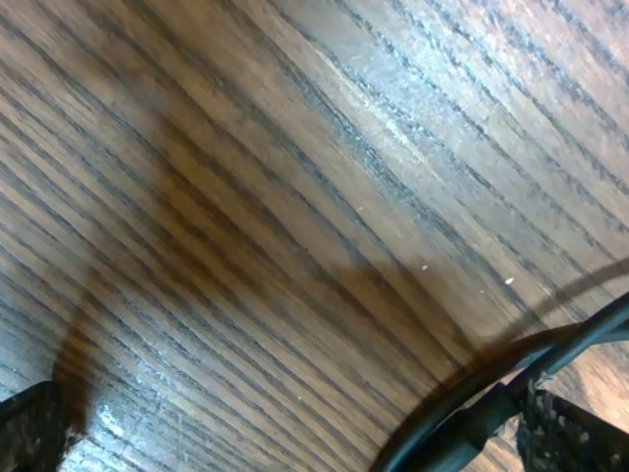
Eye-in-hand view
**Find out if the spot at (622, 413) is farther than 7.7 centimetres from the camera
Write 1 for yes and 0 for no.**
1

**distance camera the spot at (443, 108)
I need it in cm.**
Roughly 8.9 centimetres.

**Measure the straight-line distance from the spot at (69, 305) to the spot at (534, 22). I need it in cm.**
Roughly 10.2 centimetres.

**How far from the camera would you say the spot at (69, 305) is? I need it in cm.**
Roughly 8.9 centimetres.

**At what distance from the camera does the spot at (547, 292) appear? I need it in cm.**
Roughly 10.3 centimetres.

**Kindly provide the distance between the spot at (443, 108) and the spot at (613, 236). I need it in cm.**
Roughly 4.8 centimetres.

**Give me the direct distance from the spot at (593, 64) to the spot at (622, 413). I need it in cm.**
Roughly 8.3 centimetres.

